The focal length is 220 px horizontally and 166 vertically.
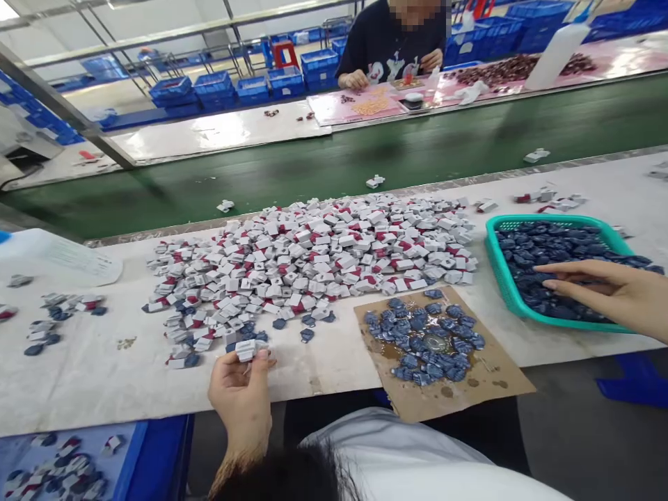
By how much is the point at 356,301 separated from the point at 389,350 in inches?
3.81

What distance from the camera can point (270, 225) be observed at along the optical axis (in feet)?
1.239

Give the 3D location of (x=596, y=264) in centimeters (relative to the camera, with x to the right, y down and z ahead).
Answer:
(27.5, 2.1, 25.6)

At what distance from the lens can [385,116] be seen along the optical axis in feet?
2.428

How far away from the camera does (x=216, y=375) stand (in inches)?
9.01

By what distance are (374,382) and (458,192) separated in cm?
46.4

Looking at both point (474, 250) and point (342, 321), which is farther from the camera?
point (474, 250)

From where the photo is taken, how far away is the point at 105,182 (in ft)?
2.186

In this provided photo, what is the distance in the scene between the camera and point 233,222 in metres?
0.444

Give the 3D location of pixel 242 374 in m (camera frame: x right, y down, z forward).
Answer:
(-0.114, 0.204, 0.259)

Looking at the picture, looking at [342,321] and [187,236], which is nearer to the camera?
[342,321]

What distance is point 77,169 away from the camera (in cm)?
72.2

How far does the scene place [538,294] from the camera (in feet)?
1.003

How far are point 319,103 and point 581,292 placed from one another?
106.4 centimetres

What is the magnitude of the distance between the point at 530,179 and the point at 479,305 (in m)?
0.388

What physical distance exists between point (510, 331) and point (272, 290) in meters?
0.333

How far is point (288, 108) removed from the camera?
87.4 centimetres

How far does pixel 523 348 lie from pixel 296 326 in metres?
0.301

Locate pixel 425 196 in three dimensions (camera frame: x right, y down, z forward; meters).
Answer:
(0.181, -0.144, 0.462)

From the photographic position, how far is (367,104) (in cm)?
80.4
